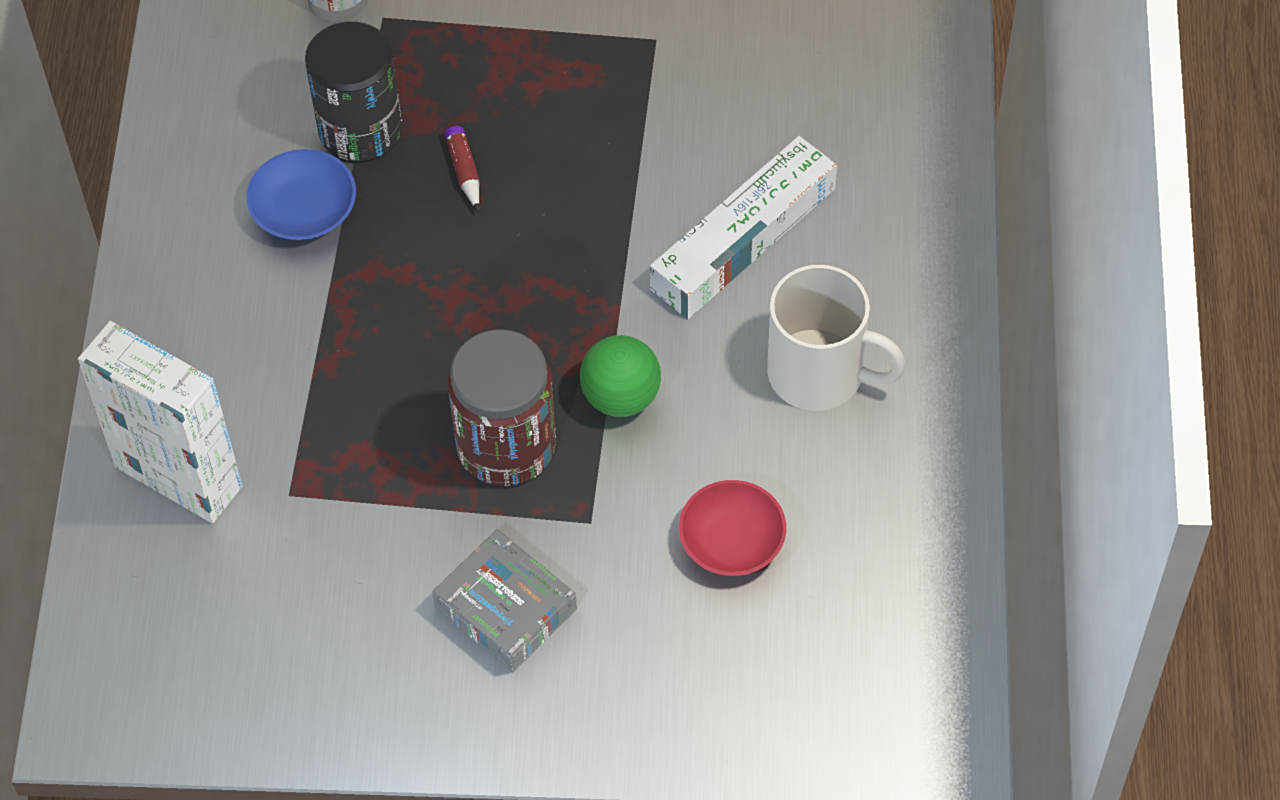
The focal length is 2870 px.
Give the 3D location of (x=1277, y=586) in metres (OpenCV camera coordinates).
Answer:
(0.711, 0.208, 3.203)

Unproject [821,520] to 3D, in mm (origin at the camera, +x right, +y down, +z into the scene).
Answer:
(146, 97, 2318)

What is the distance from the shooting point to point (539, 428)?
227.8cm

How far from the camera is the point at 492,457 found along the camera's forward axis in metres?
2.292

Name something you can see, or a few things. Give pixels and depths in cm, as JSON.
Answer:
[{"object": "can", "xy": [354, 91], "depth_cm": 241.1}]

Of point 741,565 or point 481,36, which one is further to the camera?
point 481,36

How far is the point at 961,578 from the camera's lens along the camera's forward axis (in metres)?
2.290

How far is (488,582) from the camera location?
226.0cm

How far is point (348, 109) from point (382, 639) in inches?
18.38

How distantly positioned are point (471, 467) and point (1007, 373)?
0.753 meters

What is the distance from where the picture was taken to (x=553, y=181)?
249.0 centimetres

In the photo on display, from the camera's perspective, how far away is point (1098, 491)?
84.29 inches

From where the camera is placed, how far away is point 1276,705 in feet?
10.268

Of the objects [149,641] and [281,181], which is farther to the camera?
[281,181]

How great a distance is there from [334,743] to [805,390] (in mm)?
477

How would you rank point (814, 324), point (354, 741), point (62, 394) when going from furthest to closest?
point (62, 394) → point (814, 324) → point (354, 741)

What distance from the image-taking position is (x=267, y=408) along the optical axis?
2.378 m

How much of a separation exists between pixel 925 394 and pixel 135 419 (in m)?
0.645
